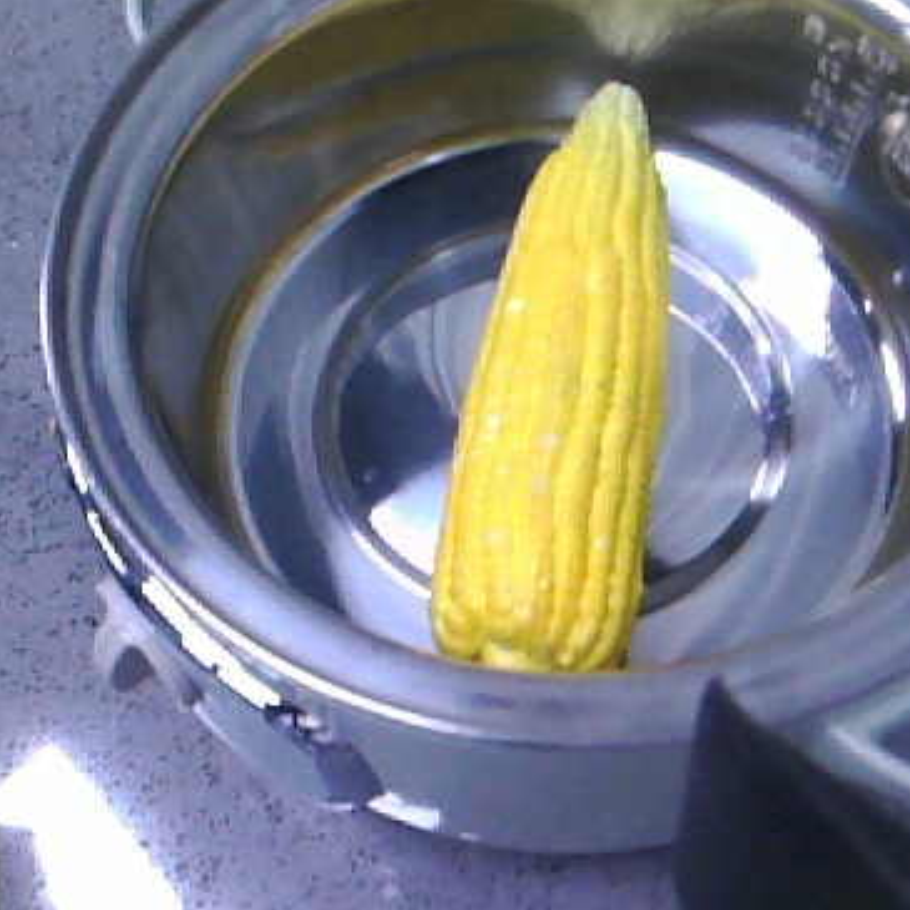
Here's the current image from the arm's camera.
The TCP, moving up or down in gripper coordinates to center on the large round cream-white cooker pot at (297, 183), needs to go 0.028 meters up.
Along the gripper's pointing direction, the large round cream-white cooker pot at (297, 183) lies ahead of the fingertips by 0.265 meters.
